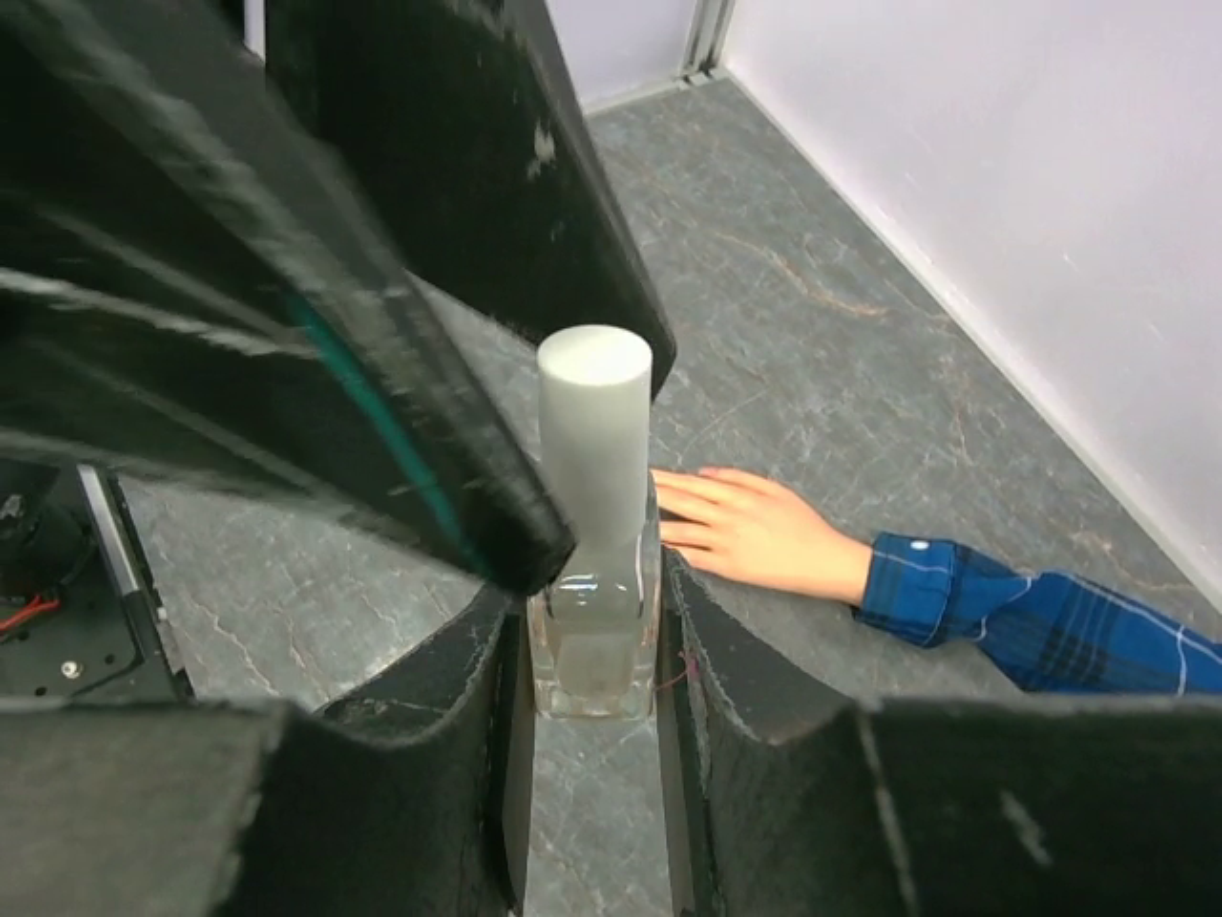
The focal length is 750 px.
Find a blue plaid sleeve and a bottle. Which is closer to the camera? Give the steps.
Blue plaid sleeve: pixel (1058, 631), depth ≈ 50.6 cm
Bottle: pixel (596, 616), depth ≈ 11.1 cm
Comparison: 11.1 < 50.6
Closer to the camera: bottle
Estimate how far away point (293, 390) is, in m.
0.077
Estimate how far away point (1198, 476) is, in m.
0.600
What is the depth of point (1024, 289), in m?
0.663
